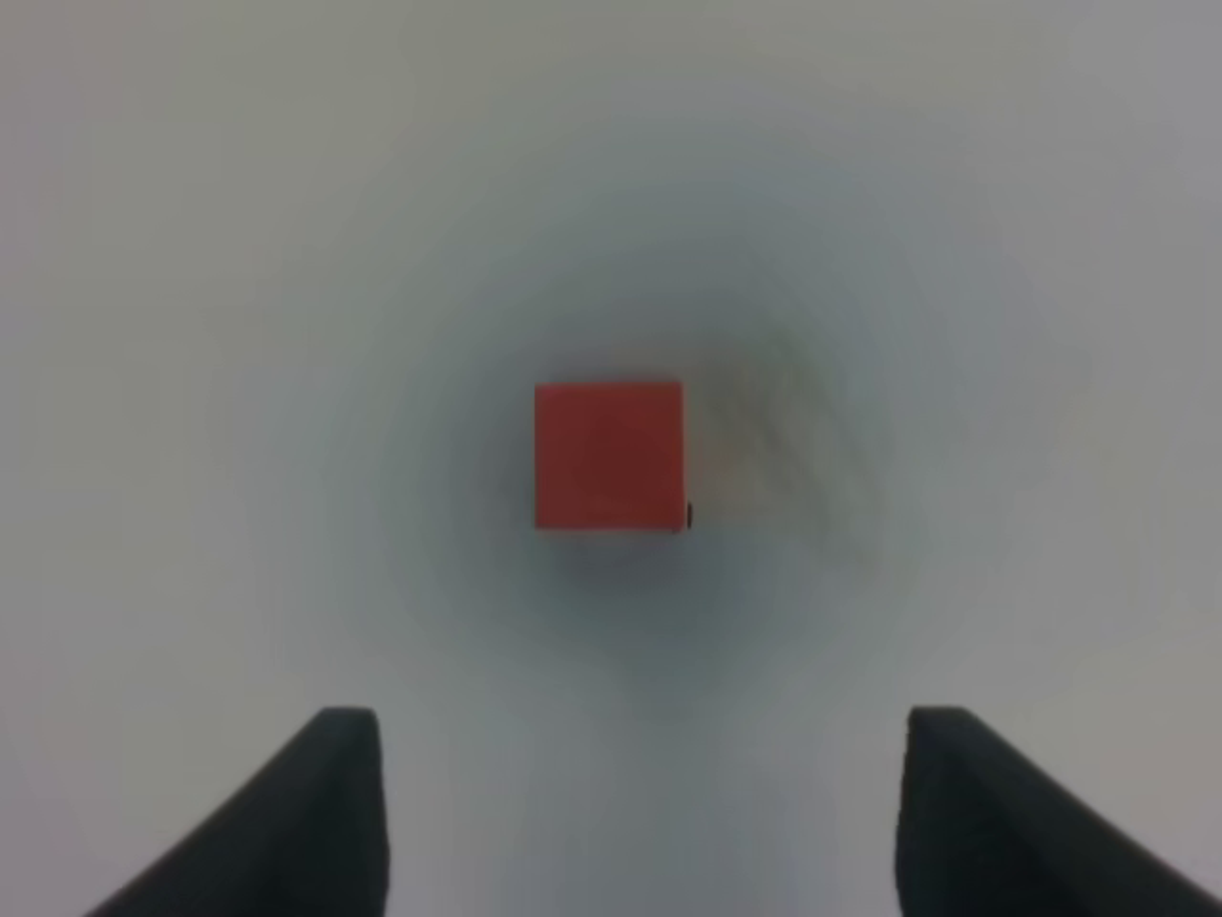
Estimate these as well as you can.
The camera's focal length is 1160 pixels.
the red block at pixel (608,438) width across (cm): 4
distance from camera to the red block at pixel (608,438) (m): 0.32
